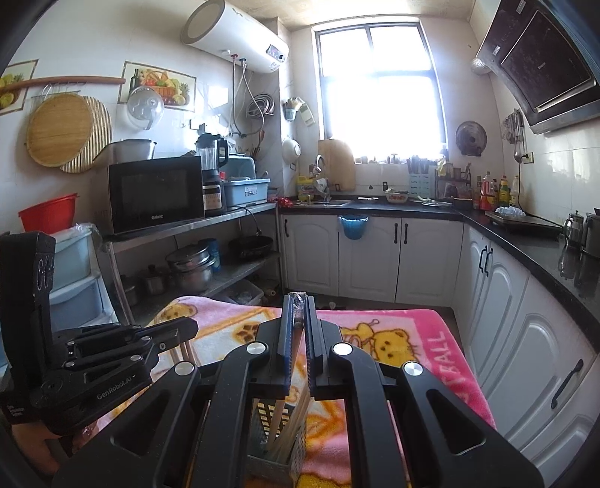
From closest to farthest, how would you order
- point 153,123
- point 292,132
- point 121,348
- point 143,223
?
point 121,348 < point 143,223 < point 153,123 < point 292,132

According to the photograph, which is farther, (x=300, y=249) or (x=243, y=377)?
(x=300, y=249)

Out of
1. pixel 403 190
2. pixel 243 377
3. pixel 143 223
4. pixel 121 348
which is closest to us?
pixel 243 377

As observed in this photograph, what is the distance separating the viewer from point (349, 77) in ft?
5.661

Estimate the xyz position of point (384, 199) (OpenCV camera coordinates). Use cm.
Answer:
(68.8, -37.7, 171.8)

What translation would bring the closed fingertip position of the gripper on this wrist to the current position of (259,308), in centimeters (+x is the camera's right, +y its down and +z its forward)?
(-11.1, 14.1, 51.6)

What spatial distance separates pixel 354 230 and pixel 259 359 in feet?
4.392

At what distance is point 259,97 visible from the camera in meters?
1.600

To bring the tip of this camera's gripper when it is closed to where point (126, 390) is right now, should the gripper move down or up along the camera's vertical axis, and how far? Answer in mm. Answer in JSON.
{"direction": "down", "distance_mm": 34}

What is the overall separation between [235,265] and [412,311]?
43.21 inches

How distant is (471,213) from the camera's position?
1.109 m

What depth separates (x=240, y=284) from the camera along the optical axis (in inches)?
55.12

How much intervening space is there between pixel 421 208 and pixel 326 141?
3.433 feet

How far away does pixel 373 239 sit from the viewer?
54.98 inches

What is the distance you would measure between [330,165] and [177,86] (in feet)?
4.493

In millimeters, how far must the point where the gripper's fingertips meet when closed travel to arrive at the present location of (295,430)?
156

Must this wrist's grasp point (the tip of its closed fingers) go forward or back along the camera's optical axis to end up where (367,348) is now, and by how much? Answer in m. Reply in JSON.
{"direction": "forward", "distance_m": 0.319}

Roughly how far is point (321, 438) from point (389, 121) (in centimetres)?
214.8

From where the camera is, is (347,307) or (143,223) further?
(347,307)

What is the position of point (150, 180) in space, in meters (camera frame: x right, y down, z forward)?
(-0.545, -0.246, 0.700)

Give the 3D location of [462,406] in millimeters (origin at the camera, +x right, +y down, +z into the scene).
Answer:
(50, 48, 43)

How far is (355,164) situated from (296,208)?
752 mm

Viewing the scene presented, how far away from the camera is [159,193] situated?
740 millimetres

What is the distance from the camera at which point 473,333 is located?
31.16 inches

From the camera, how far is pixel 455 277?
1.215m

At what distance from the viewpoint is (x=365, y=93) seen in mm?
1712
